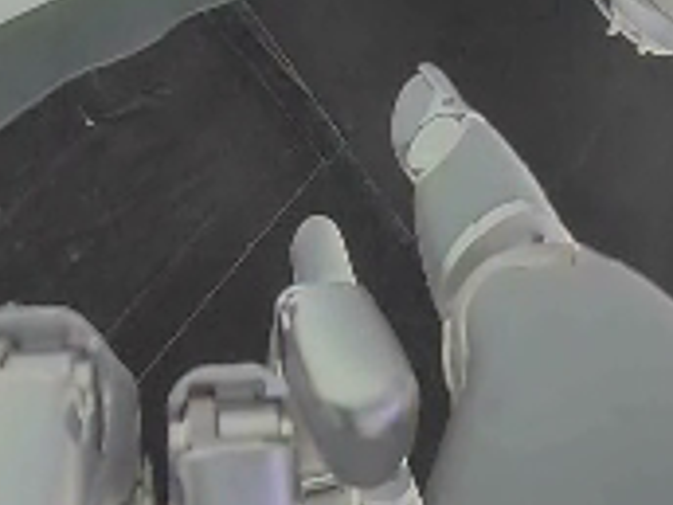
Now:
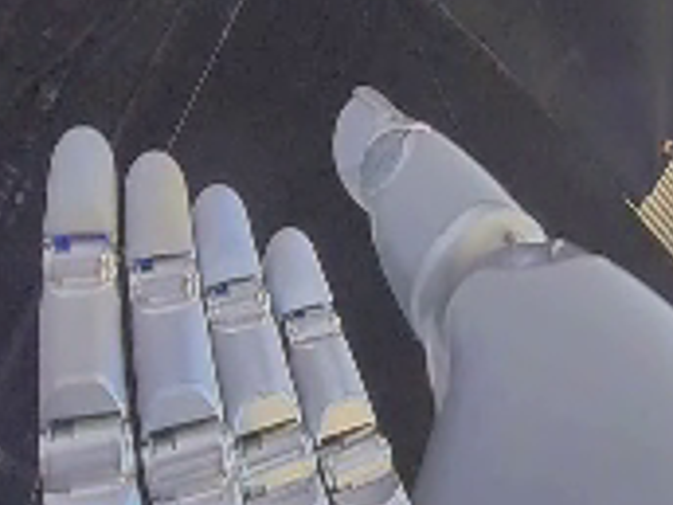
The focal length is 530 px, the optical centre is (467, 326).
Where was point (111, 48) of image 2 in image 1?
[137, 237]
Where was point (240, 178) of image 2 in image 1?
hidden
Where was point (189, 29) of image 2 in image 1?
[211, 246]
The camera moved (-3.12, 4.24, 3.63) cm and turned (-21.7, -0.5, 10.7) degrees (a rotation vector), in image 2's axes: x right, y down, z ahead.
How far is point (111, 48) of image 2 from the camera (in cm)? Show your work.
Same point in image 1: (137, 237)
Lens distortion: too large to triangulate
Depth by eye ~ 60.2 cm
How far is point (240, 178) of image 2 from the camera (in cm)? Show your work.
Same point in image 1: hidden, so can't triangulate
Depth by eye ~ 70.8 cm
